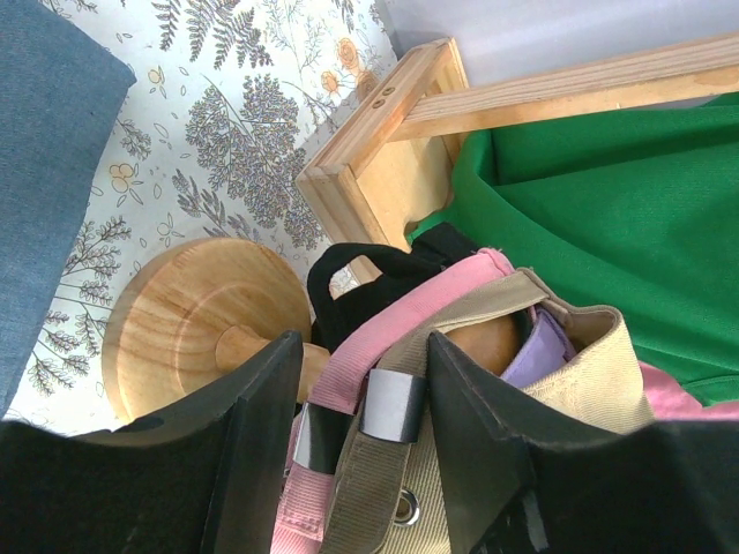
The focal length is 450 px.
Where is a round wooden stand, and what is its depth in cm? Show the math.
Location: (191, 329)
Edges: (102, 358), (291, 270)
Apparent span = √((291 - 102)² + (358 - 270)²) = 208 px
Real span ≈ 13.7 cm
Depth = focal length · real span / apparent span = 450 · 13.7 / 208 = 29.6 cm
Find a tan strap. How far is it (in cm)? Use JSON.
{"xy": [387, 486], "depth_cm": 12.4}
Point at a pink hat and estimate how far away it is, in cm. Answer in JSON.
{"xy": [398, 317], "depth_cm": 14.3}
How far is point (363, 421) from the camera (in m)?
0.126
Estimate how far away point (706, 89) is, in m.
0.264
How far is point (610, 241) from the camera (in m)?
0.391
